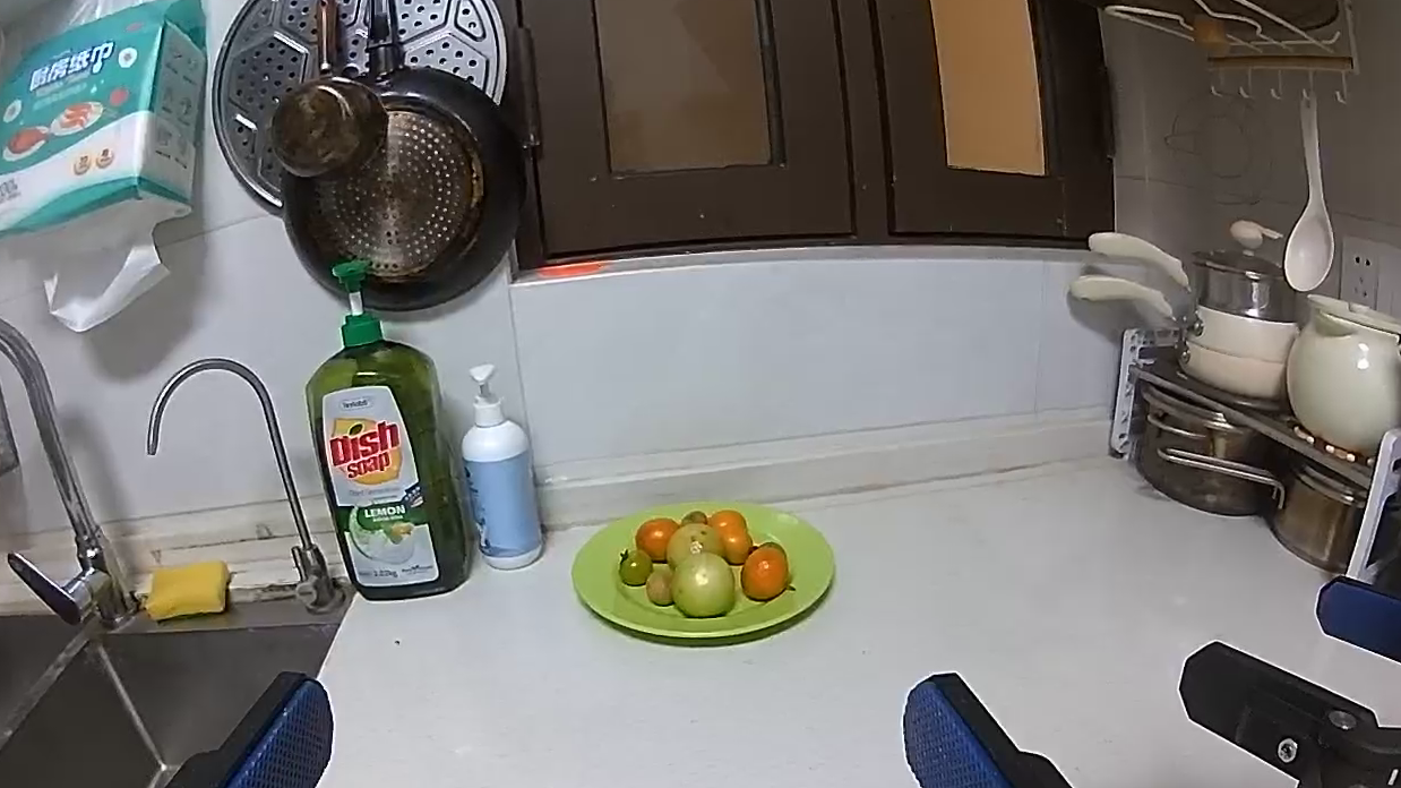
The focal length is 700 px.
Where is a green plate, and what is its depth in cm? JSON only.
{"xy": [800, 589], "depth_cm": 52.8}
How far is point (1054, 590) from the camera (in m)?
0.50
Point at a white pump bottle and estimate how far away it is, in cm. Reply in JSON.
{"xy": [503, 488], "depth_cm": 60.1}
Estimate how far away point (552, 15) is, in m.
0.59
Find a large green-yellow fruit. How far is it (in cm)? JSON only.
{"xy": [702, 587], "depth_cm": 50.7}
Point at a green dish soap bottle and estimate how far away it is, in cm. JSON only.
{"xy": [389, 463], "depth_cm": 54.8}
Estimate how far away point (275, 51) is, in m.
0.51
